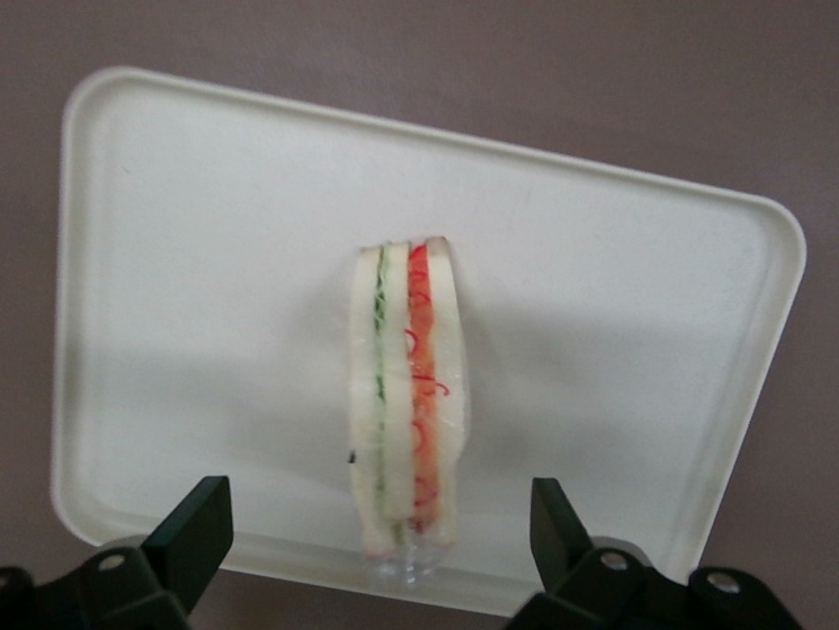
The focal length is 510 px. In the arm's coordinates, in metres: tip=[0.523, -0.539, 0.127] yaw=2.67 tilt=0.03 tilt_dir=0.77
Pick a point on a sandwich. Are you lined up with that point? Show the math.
Sandwich: at (409, 395)
Going straight down, the gripper lands at: (395, 416)
Offset right in the picture ~ 0.007 m
Offset up in the picture ~ 0.008 m
Picture right, in the arm's axes = (cos(yaw), sin(yaw)) = (cos(2.67), sin(2.67)) = (-0.891, 0.454)
Picture up, in the arm's axes = (-sin(yaw), cos(yaw)) = (-0.454, -0.891)
Move = offset right * picture right + offset up * picture up = 0.007 * (-0.891, 0.454) + 0.008 * (-0.454, -0.891) = (-0.010, -0.004) m
Target = tip + move = (0.523, -0.539) + (-0.010, -0.004) = (0.513, -0.543) m
Length of the move = sqrt((-0.010)**2 + (-0.004)**2) = 0.011 m
Lined up (within 0.02 m)? 0.011 < 0.02, so yes
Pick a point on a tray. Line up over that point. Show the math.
Tray: at (198, 263)
Going straight down, the gripper lands at: (395, 416)
Offset right in the picture ~ -0.108 m
Offset up in the picture ~ 0.063 m
Picture right, in the arm's axes = (cos(yaw), sin(yaw)) = (cos(2.67), sin(2.67)) = (-0.891, 0.454)
Picture up, in the arm's axes = (-sin(yaw), cos(yaw)) = (-0.454, -0.891)
Move = offset right * picture right + offset up * picture up = -0.108 * (-0.891, 0.454) + 0.063 * (-0.454, -0.891) = (0.068, -0.105) m
Target = tip + move = (0.523, -0.539) + (0.068, -0.105) = (0.591, -0.644) m
Length of the move = sqrt(0.068**2 + (-0.105)**2) = 0.125 m
Lined up to begin with (within 0.02 m)? 0.125 >= 0.02, so no
